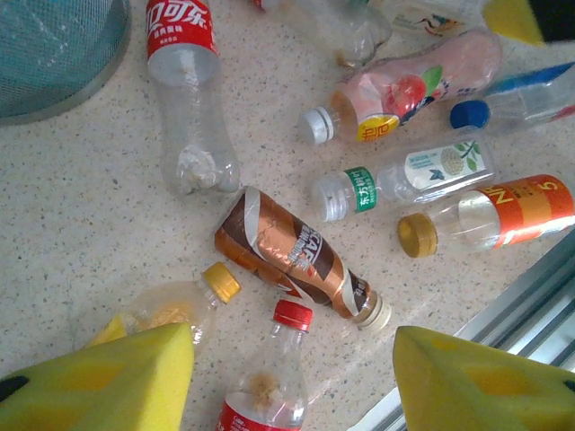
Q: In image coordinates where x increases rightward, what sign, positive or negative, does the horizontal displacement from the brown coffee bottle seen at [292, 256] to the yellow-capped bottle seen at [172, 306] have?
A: negative
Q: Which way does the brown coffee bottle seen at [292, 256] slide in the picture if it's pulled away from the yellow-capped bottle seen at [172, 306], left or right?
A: right
